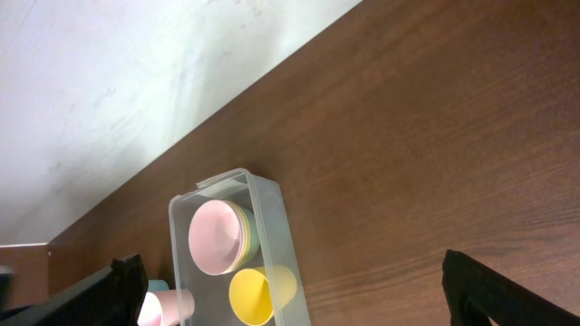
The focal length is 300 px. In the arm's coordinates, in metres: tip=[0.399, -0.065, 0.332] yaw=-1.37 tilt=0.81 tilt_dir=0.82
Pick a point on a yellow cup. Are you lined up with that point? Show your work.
Yellow cup: pixel (250, 300)
Spot straight below the gripper: (426, 235)
Gap right in the image ≈ -0.224 m
Gap up in the image ≈ -0.092 m
Image right, in the arm's axes = (cos(yaw), sin(yaw)) = (cos(-1.37), sin(-1.37)) = (0.199, -0.980)
Image up, in the arm's axes = (-sin(yaw), cos(yaw)) = (0.980, 0.199)
Move = gap right × image right + gap up × image up = -0.224 × (0.199, -0.980) + (-0.092) × (0.980, 0.199) = (-0.135, 0.201) m
New position = tip + move = (0.399, -0.065) + (-0.135, 0.201) = (0.264, 0.136) m
Length of the move = √((-0.135)² + 0.201²) = 0.242 m
Lined up (within 0.02 m)? 0.242 ≥ 0.02, so no
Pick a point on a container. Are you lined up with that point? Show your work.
Container: pixel (238, 186)
Spot straight below the gripper: (426, 235)
Gap right in the image ≈ -0.280 m
Gap up in the image ≈ 0.074 m
Image right, in the arm's axes = (cos(yaw), sin(yaw)) = (cos(-1.37), sin(-1.37)) = (0.199, -0.980)
Image up, in the arm's axes = (-sin(yaw), cos(yaw)) = (0.980, 0.199)
Move = gap right × image right + gap up × image up = -0.280 × (0.199, -0.980) + 0.074 × (0.980, 0.199) = (0.017, 0.289) m
New position = tip + move = (0.399, -0.065) + (0.017, 0.289) = (0.416, 0.224) m
Length of the move = √(0.017² + 0.289²) = 0.289 m
Lined up (within 0.02 m)? 0.289 ≥ 0.02, so no
